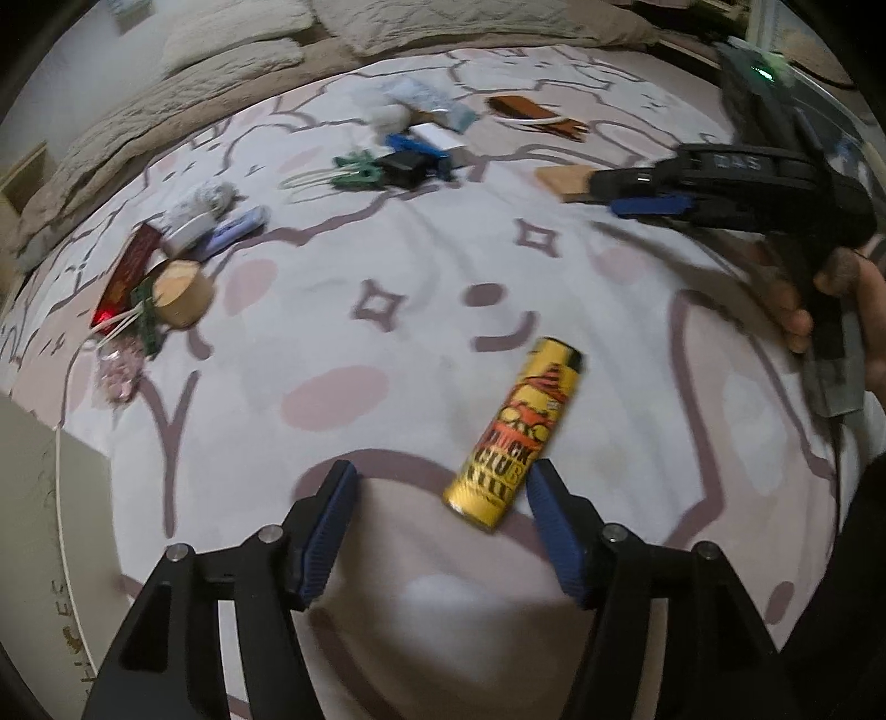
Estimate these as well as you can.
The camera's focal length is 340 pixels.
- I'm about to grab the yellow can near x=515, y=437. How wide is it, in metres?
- 0.022 metres
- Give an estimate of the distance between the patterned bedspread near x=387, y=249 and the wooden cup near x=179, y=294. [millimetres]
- 136 millimetres
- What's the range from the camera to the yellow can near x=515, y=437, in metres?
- 0.117 metres
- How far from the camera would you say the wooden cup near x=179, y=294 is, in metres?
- 0.163 metres
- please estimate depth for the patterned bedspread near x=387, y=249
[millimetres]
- 180 millimetres
